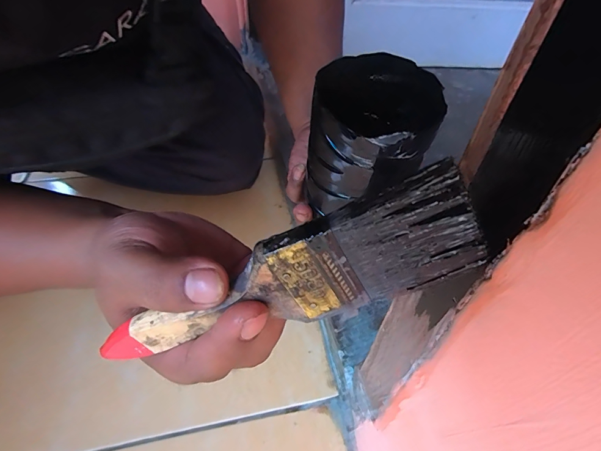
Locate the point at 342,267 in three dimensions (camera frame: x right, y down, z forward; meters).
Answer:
(0.015, 0.016, 0.125)

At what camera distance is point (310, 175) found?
269 mm

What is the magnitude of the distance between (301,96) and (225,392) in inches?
12.04

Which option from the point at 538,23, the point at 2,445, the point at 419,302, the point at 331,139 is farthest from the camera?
the point at 2,445

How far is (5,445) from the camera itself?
0.303 meters

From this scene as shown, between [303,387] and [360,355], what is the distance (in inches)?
2.60

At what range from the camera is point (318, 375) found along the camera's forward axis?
353mm

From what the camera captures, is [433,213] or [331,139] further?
[331,139]

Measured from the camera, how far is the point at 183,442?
0.312m

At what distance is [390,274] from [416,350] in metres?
0.087

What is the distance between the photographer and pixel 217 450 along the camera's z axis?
30.9 cm

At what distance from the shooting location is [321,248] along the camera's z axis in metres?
0.121

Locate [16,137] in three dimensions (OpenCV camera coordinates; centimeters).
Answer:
(-19.0, -5.9, 22.8)

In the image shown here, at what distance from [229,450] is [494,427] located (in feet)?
0.843

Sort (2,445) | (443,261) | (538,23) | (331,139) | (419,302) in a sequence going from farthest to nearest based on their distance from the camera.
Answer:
(2,445)
(331,139)
(419,302)
(443,261)
(538,23)

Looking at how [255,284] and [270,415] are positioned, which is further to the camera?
[270,415]

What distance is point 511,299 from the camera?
11.7 centimetres

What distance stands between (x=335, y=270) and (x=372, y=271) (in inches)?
0.54

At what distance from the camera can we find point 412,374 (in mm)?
196

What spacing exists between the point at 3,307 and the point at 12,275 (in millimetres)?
214

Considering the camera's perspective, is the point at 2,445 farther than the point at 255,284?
Yes

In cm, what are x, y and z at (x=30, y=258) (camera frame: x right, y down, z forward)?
(-17.3, 2.1, 21.9)

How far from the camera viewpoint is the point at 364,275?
0.127 metres
